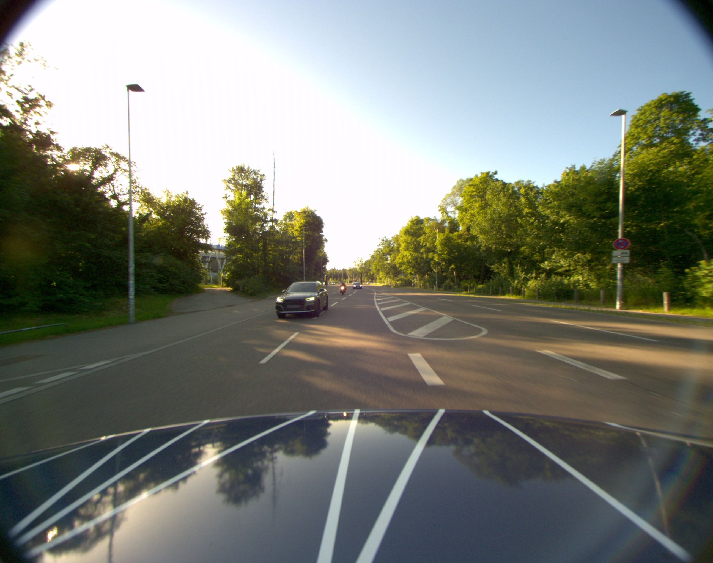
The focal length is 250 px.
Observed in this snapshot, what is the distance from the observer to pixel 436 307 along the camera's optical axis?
14847mm

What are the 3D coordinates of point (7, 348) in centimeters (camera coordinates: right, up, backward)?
(-1000, -183, -714)

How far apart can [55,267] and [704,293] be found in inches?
1211

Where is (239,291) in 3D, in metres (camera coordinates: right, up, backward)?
(-13.42, -0.83, -28.36)

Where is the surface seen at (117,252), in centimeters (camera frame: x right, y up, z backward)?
(-1461, 194, -1522)

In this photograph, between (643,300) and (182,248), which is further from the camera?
(182,248)

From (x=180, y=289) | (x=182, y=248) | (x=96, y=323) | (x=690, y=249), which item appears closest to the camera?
(x=96, y=323)

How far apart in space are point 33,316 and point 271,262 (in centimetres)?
2080

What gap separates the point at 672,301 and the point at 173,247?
40.3m

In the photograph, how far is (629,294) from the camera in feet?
44.6

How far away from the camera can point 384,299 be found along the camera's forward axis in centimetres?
2237

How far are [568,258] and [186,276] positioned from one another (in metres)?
34.6

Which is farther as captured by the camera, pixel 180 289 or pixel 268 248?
pixel 268 248

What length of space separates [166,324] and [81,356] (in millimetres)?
5034

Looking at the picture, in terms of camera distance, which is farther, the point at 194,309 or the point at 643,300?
the point at 194,309

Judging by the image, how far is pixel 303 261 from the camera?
45680 millimetres

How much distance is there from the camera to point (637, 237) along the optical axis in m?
17.6

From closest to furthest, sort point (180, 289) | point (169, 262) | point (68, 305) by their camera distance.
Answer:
point (68, 305) → point (169, 262) → point (180, 289)

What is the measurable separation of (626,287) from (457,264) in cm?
2558

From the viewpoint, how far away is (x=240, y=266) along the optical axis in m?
30.3

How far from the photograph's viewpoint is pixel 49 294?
1351 cm

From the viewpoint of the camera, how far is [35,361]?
19.8 ft

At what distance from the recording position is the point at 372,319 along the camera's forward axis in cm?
1099
